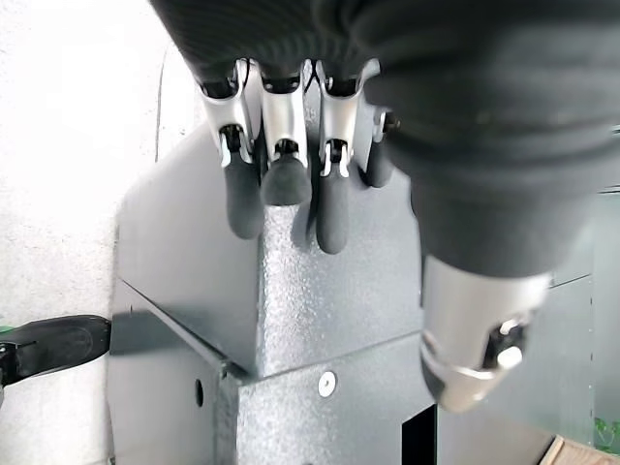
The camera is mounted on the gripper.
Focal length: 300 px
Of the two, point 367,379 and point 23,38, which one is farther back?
point 23,38
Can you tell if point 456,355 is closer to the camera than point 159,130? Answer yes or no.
yes
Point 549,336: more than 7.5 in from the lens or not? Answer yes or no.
yes
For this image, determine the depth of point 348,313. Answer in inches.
approximately 6.1 in
